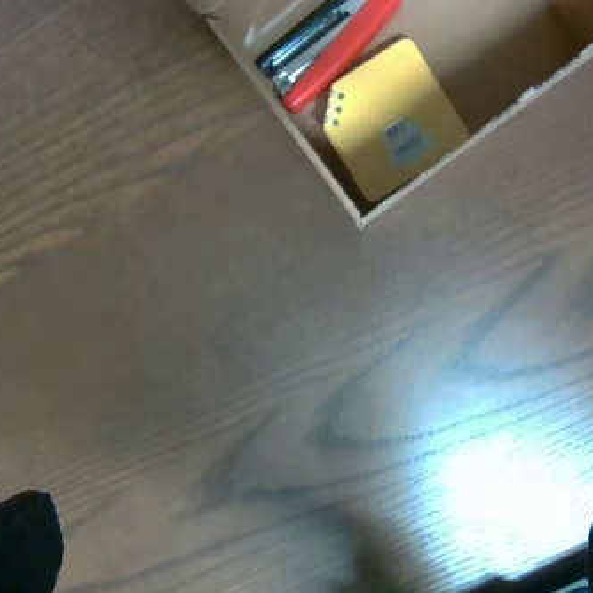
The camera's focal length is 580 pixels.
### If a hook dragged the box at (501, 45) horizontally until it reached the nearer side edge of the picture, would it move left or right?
right

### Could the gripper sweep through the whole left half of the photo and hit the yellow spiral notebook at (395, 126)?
no

